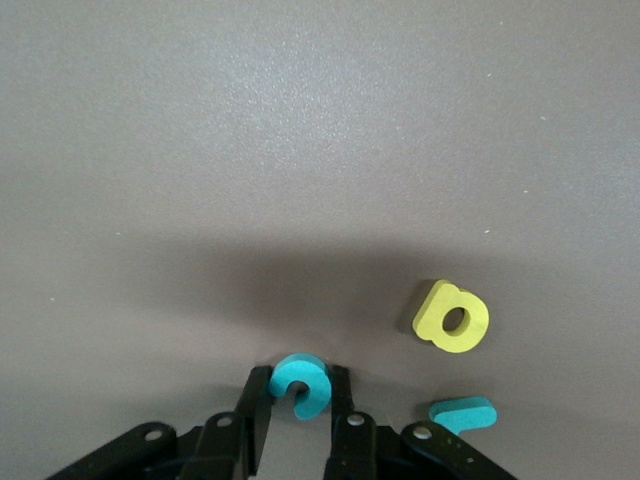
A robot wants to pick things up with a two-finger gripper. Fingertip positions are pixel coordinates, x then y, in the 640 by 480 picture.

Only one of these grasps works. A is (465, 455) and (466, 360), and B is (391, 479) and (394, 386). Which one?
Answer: A

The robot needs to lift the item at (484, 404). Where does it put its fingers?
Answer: [[456, 374], [459, 444]]

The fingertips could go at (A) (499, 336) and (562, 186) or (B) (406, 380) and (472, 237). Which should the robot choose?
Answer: B

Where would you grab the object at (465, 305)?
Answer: [[406, 360], [493, 274]]

